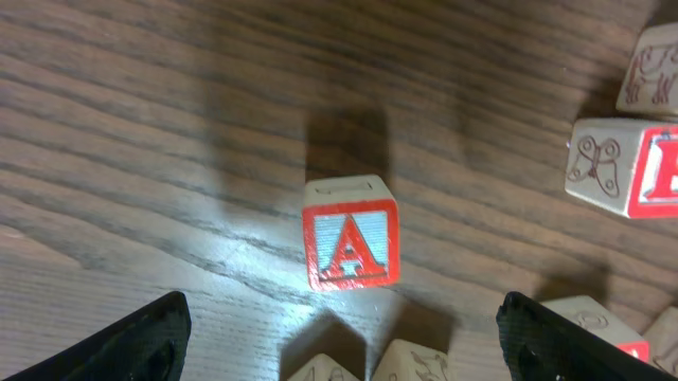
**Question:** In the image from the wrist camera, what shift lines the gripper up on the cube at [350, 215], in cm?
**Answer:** Right: 0.3 cm and up: 1.9 cm

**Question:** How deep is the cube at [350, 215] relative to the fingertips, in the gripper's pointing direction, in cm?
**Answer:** 2.0 cm

